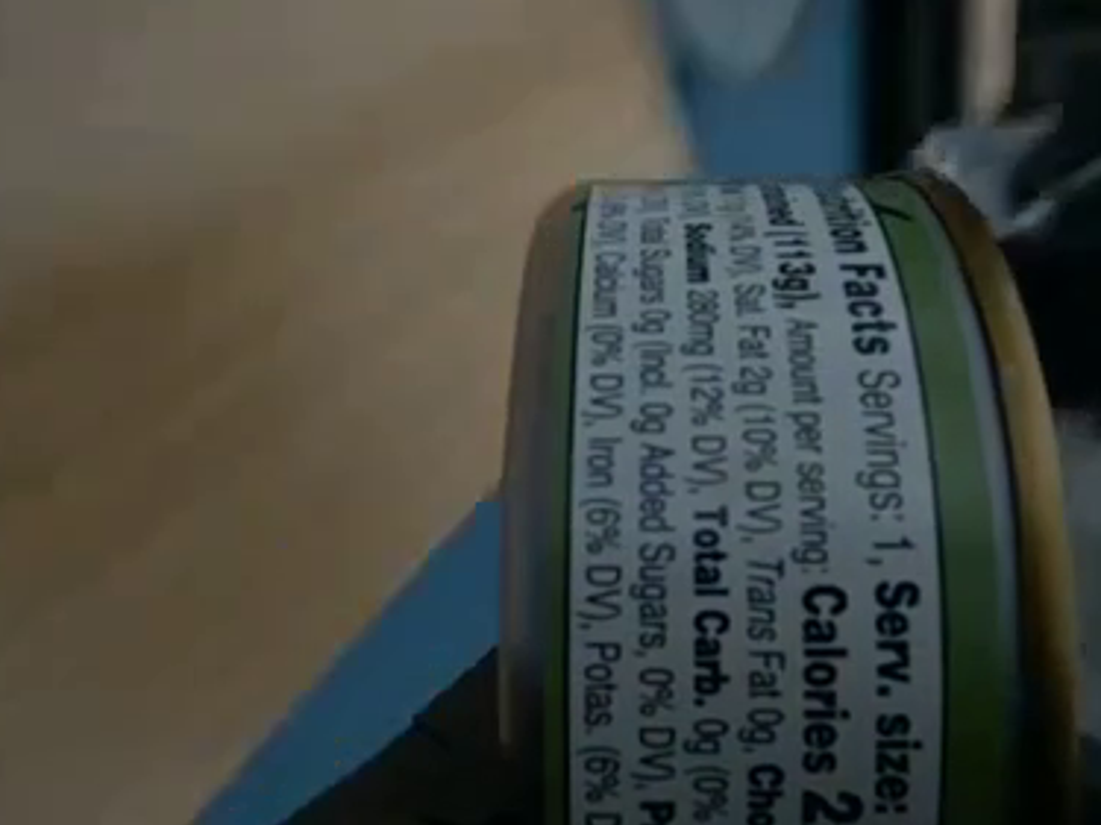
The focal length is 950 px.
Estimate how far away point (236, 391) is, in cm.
12.4
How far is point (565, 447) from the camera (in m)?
0.06
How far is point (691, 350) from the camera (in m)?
0.07
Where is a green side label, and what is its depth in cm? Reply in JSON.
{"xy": [770, 670], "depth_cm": 6.0}
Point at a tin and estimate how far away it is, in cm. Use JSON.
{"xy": [764, 585], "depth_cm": 6.1}
